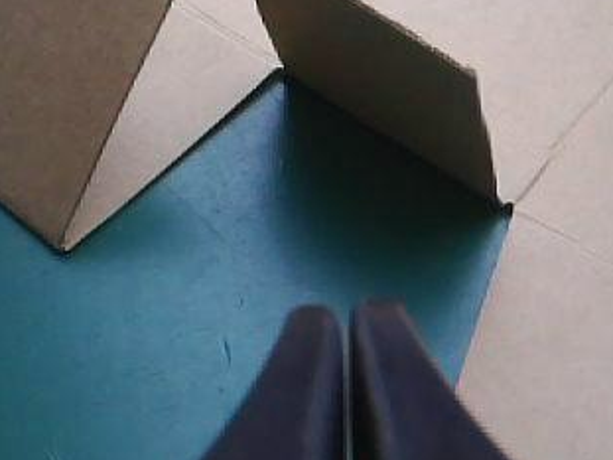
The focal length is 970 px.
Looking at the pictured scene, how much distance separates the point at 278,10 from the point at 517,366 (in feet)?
0.45

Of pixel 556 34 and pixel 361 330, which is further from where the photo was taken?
pixel 556 34

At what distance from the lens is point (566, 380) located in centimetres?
29.1

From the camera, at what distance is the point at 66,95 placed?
0.31 meters

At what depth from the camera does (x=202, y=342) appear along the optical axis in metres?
0.30

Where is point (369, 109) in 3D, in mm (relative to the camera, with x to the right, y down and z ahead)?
(22, -41, 331)

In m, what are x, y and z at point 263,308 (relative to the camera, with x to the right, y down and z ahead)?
(-0.013, 0.024, 0.301)

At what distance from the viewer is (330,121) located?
0.34 meters

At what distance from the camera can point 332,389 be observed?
0.10m

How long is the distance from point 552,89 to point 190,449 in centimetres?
17.9

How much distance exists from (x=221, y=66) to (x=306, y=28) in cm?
5.1

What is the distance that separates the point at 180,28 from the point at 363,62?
3.58 inches

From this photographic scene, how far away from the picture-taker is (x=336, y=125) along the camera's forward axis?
0.34 meters

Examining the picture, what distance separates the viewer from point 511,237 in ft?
1.04

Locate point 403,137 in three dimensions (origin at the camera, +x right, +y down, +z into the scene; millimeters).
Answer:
(33, -32, 332)

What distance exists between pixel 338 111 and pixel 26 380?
5.33 inches

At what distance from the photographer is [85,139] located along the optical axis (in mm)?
308

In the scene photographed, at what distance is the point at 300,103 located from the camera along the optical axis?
0.34 m

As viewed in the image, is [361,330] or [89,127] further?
[89,127]

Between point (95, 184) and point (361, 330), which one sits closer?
point (361, 330)
